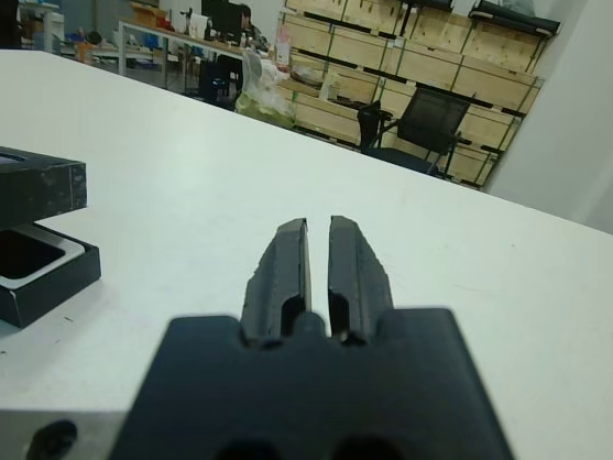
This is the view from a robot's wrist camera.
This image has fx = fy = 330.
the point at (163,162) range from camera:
37.7 cm
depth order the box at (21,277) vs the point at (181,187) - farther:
the point at (181,187)
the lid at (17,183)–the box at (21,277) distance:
4.8 cm
